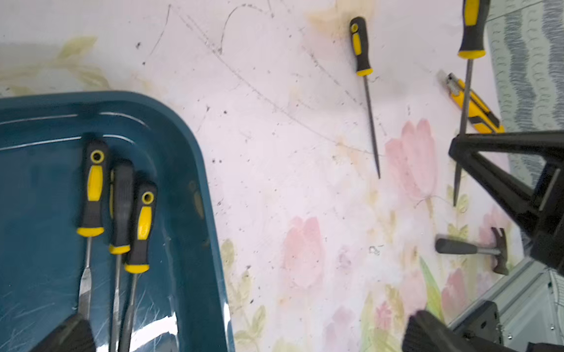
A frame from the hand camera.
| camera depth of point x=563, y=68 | 582 mm. |
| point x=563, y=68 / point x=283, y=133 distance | 540 mm. |
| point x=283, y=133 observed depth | 329 mm. |
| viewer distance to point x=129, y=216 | 228 mm. |
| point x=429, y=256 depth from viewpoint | 467 mm. |
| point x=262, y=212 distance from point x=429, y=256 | 268 mm. |
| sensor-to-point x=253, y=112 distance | 308 mm. |
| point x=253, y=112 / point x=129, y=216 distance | 140 mm. |
